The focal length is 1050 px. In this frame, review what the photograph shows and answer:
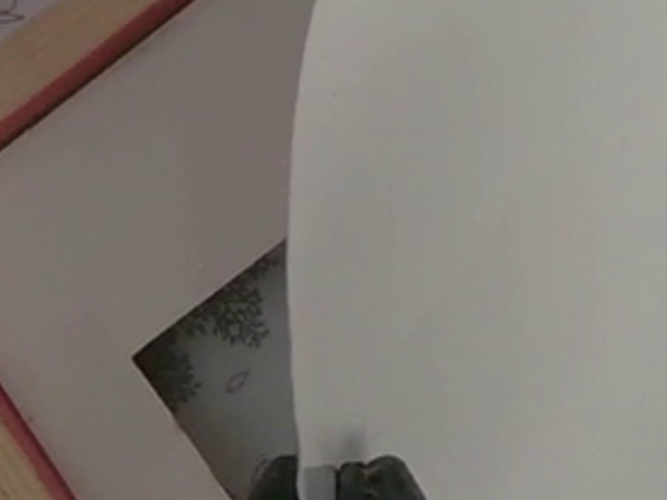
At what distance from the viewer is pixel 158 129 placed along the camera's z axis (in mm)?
221

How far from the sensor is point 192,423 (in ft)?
0.721

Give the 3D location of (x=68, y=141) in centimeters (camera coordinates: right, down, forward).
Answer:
(-5.6, -2.3, 22.0)

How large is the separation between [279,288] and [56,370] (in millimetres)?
48

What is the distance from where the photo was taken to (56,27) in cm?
21.0

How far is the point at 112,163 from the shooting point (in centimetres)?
22.0

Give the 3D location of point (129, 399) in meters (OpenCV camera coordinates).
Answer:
(-0.041, 0.029, 0.213)

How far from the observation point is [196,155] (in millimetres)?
220

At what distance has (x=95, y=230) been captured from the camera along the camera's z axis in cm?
21.8

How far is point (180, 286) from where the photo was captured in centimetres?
21.8

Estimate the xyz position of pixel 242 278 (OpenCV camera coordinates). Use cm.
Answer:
(-1.9, 0.6, 22.0)

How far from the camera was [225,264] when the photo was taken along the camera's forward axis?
8.58 inches

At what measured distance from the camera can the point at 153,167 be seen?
0.220 m
